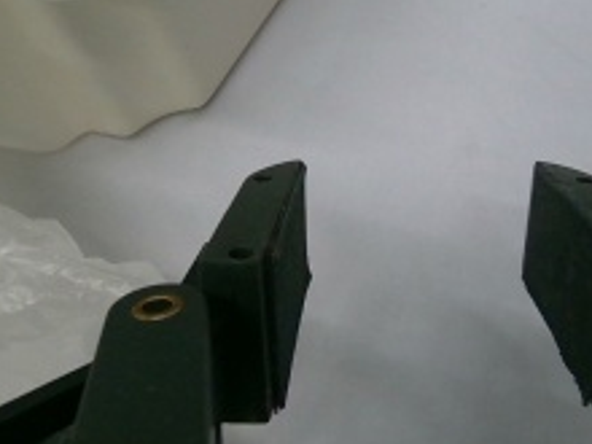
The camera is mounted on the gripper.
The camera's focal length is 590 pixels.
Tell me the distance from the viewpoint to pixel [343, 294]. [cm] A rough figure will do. 13
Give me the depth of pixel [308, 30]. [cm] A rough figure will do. 18
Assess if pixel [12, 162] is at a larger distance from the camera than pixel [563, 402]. yes
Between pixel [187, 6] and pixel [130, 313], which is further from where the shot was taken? pixel [187, 6]
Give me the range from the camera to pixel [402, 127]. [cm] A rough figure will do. 15
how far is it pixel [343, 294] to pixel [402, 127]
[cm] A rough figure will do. 5
